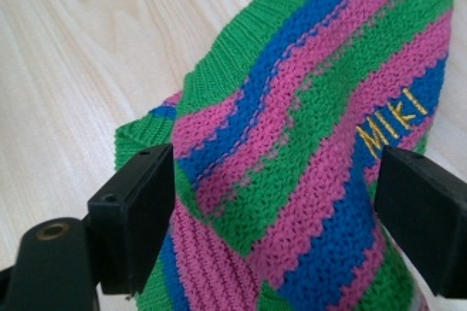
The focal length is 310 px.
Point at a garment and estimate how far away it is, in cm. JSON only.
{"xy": [314, 125], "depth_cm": 9.0}
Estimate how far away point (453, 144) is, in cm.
13.6
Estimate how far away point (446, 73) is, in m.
0.14
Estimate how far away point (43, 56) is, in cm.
17.9
